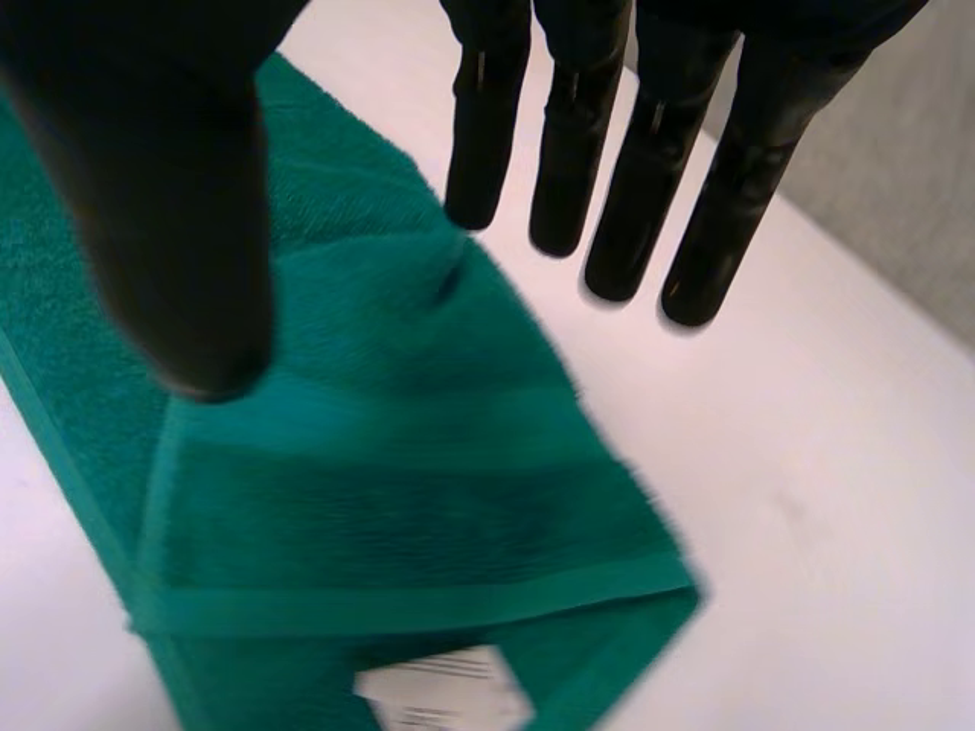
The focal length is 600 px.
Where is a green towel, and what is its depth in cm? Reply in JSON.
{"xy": [415, 495], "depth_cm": 23.5}
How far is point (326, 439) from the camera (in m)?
0.238
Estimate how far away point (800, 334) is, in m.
0.455
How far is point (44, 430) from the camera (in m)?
0.206
